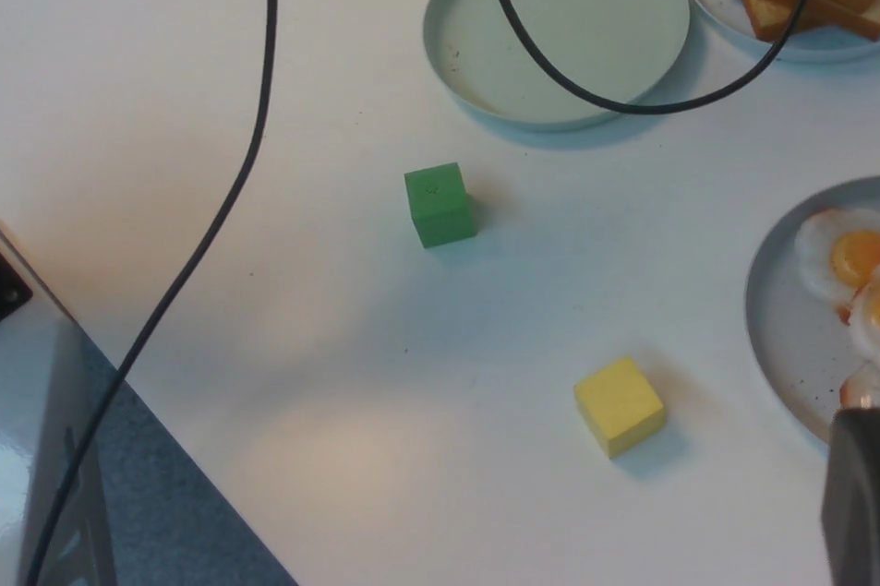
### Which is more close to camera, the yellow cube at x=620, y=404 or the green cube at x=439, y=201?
The yellow cube is closer.

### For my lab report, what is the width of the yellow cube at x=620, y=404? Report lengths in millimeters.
38 mm, roughly.

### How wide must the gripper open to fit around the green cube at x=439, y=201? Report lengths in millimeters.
35 mm wide.

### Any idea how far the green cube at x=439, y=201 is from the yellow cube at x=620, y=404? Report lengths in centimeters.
My estimate is 16.4 cm.

